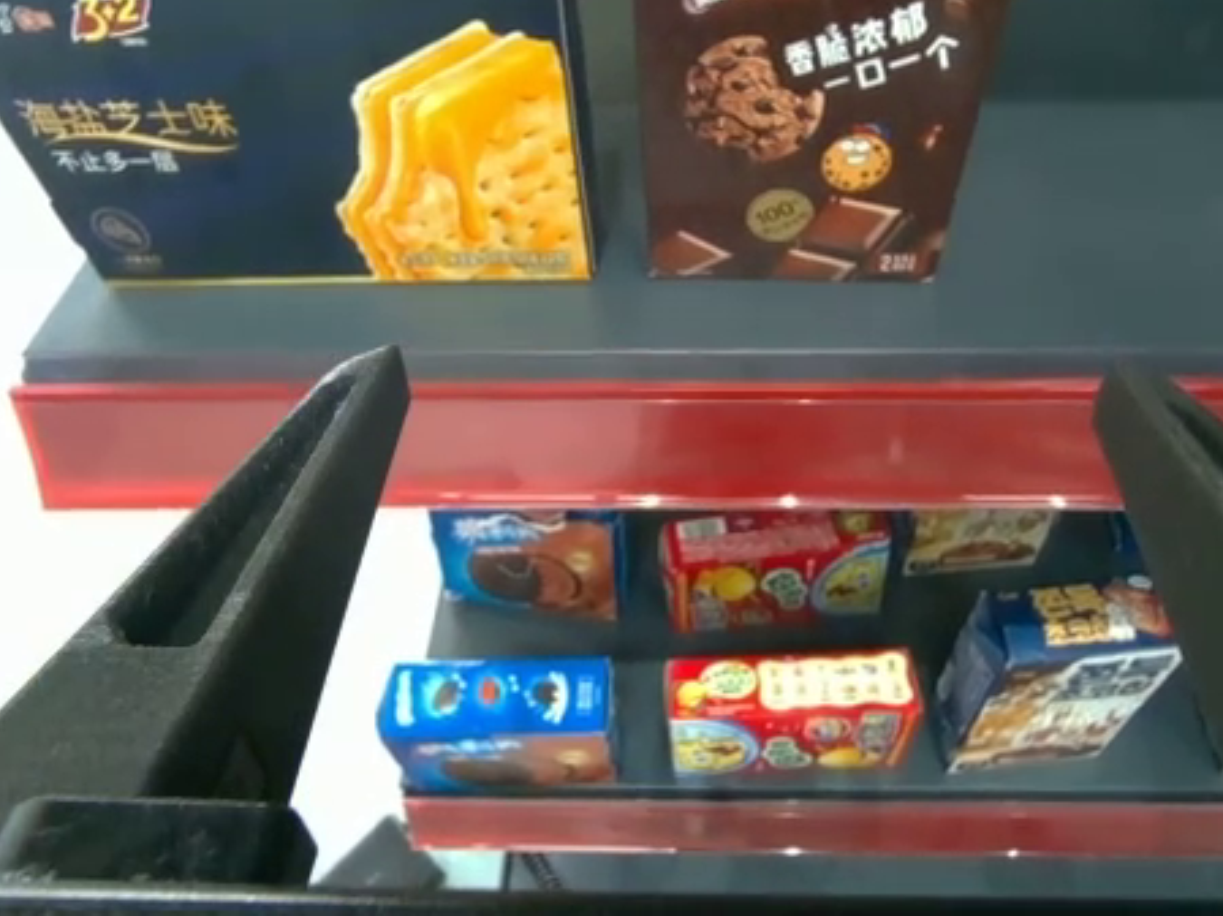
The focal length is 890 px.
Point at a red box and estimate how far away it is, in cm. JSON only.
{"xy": [762, 566], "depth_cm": 60.9}
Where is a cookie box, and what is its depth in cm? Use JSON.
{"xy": [490, 724], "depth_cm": 53.3}
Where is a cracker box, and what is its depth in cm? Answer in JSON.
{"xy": [289, 104], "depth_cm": 25.1}
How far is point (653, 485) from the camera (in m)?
0.28
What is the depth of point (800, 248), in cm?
28.1
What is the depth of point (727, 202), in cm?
27.1
